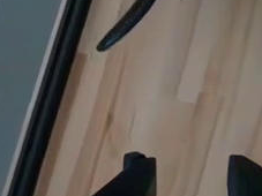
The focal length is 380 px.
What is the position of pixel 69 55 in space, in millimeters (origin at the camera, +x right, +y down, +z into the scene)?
(-69, -48, 440)

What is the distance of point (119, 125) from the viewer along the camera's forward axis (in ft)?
1.333

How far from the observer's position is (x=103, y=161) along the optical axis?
1.331 feet

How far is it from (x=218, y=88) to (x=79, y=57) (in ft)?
0.548

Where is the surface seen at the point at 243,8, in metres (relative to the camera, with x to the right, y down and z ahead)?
(0.115, -0.092, 0.378)

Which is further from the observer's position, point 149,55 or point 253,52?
point 149,55

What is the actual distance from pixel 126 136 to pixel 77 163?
0.209 feet

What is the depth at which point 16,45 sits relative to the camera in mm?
1546

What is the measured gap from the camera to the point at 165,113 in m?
0.389

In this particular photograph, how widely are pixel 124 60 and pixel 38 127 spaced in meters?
0.123

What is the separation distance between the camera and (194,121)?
1.233 feet

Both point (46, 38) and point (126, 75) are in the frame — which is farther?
point (46, 38)

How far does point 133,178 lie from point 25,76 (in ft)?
4.842

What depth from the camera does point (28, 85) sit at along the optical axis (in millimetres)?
1489

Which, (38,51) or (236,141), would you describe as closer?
(236,141)

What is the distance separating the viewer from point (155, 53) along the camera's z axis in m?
0.405

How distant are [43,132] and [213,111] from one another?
7.55 inches

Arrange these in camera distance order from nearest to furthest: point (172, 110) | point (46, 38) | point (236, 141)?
point (236, 141) < point (172, 110) < point (46, 38)

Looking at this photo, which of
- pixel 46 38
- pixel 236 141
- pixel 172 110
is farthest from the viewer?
pixel 46 38

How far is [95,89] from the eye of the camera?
0.425 m

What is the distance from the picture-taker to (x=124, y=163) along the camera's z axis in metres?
0.393

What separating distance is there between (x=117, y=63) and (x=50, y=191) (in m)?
0.162

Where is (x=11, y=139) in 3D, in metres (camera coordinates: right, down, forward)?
(-0.458, 0.159, 1.477)
